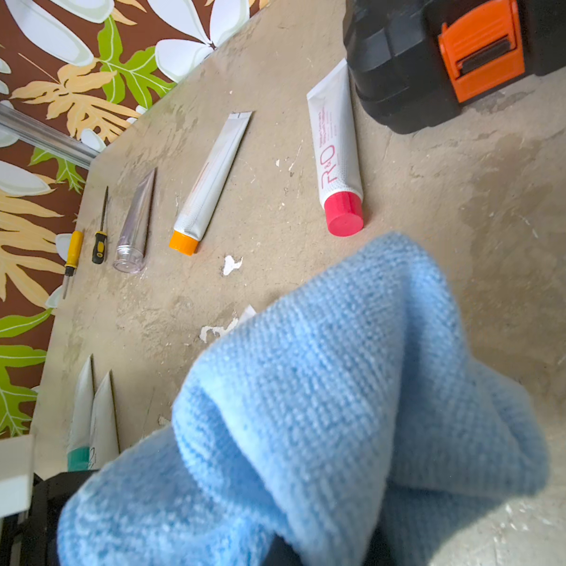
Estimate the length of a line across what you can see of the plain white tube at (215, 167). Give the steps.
True size ≈ 17.1 cm
Edges: (179, 250), (240, 112)
Size in the image = sqrt((240 - 179)^2 + (250 - 112)^2) = 151 px
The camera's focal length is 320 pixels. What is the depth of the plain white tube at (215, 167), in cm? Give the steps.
Depth = focal length * true size / size in the image = 320 * 17.1 / 151 = 36.2 cm
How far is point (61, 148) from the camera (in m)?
0.73
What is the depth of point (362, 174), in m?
0.26
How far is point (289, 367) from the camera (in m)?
0.07
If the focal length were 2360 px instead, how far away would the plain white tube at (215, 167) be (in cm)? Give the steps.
Depth = focal length * true size / size in the image = 2360 * 17.1 / 151 = 267.3 cm
